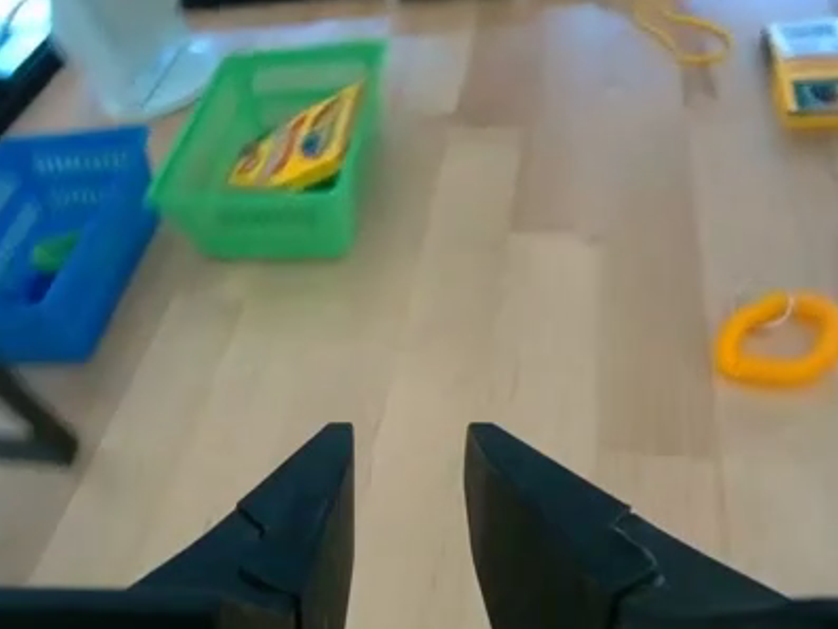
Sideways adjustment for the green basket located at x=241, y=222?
left by 6.7cm
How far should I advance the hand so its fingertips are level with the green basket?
27.8cm
